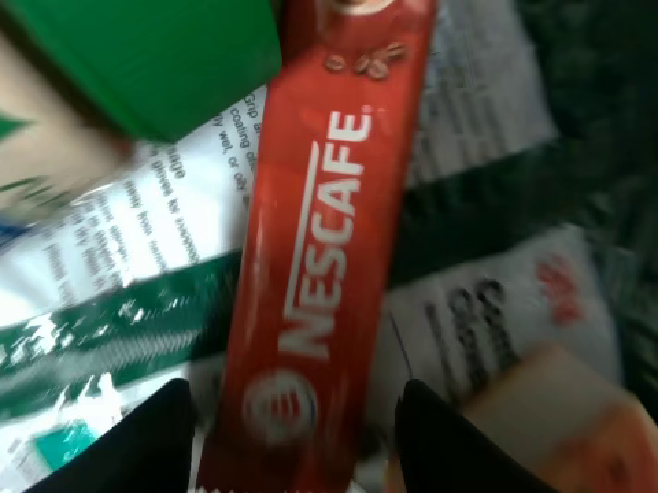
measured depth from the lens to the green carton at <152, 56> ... 5 cm
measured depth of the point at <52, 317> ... 9 cm
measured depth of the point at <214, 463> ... 9 cm
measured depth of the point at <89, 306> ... 9 cm
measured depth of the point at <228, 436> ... 9 cm
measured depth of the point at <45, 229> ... 9 cm
